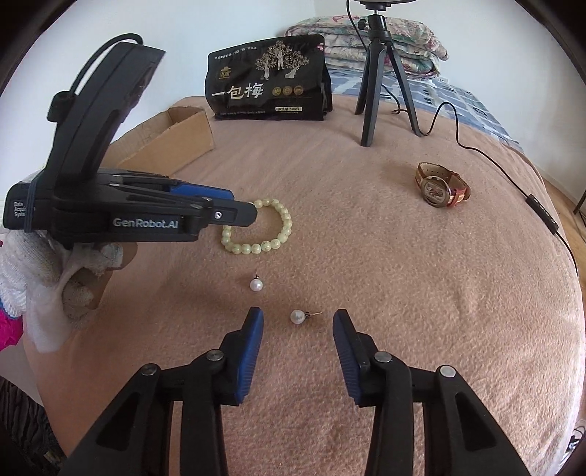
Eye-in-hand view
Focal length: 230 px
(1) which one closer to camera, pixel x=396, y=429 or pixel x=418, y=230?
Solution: pixel x=396, y=429
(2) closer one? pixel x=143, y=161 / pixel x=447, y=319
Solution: pixel x=447, y=319
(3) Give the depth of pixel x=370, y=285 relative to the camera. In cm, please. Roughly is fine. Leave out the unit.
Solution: 14
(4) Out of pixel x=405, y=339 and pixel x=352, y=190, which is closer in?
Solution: pixel x=405, y=339
